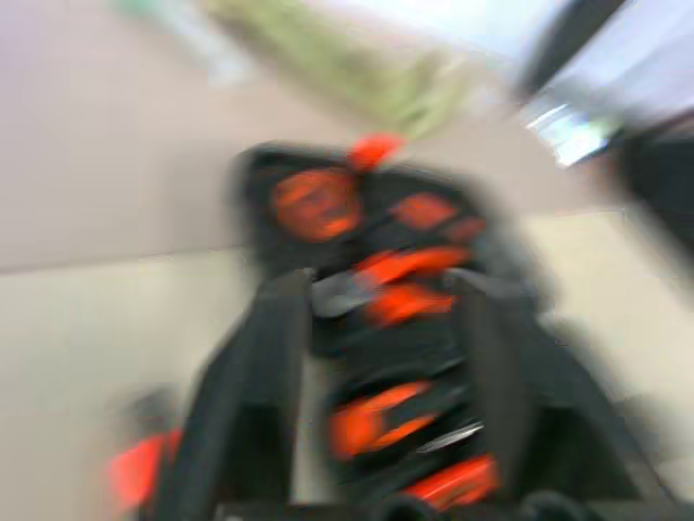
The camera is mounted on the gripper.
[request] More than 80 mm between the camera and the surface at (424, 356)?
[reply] yep
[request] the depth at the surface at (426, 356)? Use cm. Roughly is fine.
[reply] 20 cm
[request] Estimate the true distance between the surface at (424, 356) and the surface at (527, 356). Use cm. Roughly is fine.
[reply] 13 cm
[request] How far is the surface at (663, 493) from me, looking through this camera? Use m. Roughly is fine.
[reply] 0.06 m
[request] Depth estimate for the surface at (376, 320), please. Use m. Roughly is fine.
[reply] 0.21 m
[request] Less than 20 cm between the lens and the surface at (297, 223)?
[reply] nope
